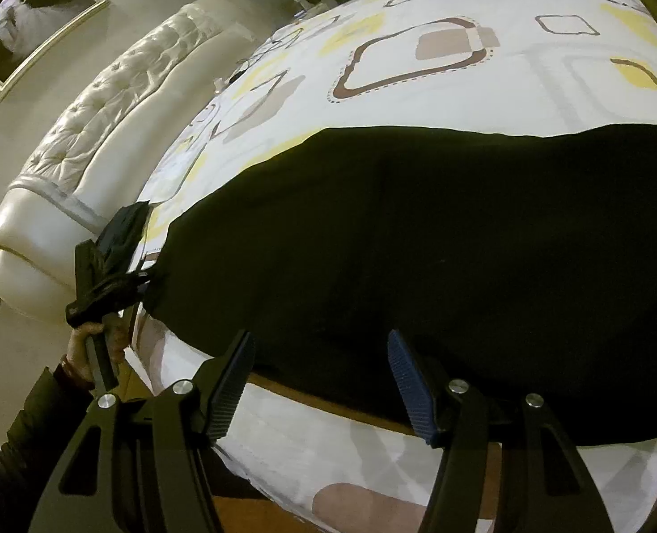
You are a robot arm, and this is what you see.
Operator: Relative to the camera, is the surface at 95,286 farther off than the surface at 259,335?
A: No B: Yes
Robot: B: Yes
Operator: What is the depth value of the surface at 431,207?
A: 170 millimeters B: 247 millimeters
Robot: A: 170 millimeters
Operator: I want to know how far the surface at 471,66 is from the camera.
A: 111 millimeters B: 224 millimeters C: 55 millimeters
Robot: B: 224 millimeters
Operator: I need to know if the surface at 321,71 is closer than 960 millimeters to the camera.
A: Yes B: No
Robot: A: Yes
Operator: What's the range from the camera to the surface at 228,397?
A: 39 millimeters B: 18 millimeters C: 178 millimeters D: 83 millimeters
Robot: D: 83 millimeters
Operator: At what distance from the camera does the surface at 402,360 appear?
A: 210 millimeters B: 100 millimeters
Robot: B: 100 millimeters
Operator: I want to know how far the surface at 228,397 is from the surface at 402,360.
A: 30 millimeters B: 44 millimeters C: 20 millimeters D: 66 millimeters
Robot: D: 66 millimeters
